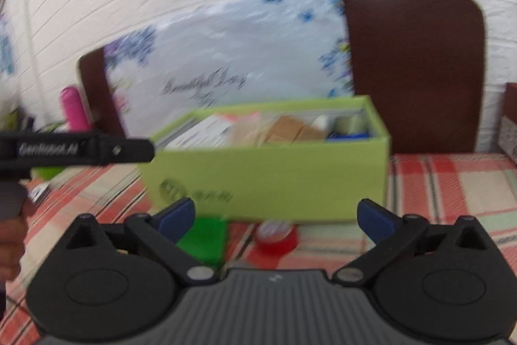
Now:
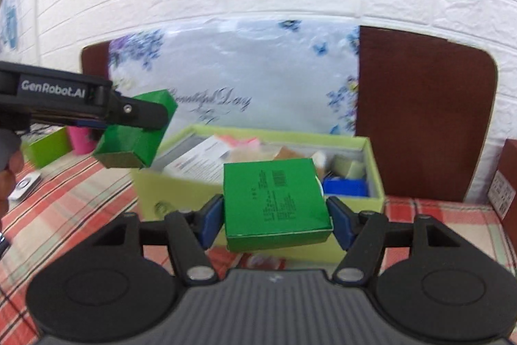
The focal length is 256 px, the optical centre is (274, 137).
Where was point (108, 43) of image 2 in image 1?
[103, 48]
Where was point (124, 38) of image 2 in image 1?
[117, 41]
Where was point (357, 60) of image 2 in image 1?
[344, 21]
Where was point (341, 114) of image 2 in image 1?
[336, 76]
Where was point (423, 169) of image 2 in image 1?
[428, 123]
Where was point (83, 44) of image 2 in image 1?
[79, 55]
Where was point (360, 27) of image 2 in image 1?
out of view
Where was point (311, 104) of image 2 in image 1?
[305, 71]
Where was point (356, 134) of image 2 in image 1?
[355, 94]
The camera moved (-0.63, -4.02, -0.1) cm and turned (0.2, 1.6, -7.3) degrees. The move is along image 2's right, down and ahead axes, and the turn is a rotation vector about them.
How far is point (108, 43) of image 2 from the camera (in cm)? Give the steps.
Match in image 1: (103, 48)
Lens distortion: too large to triangulate
Depth ~ 44.1 cm
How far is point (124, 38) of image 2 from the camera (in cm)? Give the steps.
Match in image 1: (117, 41)
Lens distortion: too large to triangulate
Depth ~ 42.4 cm
